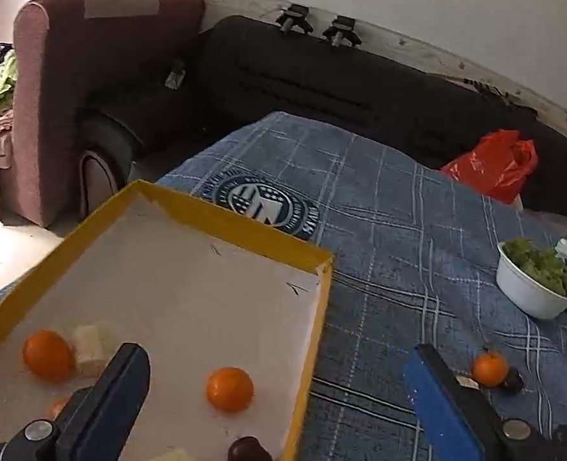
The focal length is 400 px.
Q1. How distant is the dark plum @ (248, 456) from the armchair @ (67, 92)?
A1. The estimated distance from the dark plum @ (248, 456) to the armchair @ (67, 92) is 138 cm.

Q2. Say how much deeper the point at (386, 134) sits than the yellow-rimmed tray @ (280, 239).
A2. The point at (386, 134) sits deeper in the scene than the yellow-rimmed tray @ (280, 239), by 113 cm.

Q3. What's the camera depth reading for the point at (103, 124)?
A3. Measured from the camera, the point at (103, 124) is 128 cm away.

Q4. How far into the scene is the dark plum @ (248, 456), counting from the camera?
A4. The distance from the camera to the dark plum @ (248, 456) is 23 cm.

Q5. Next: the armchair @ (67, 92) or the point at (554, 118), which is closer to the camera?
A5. When the armchair @ (67, 92) and the point at (554, 118) are compared by distance to the camera, the closer is the armchair @ (67, 92).

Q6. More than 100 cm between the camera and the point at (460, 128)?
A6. Yes.

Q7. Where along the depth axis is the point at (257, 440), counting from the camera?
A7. The z-distance from the camera to the point at (257, 440) is 24 cm.

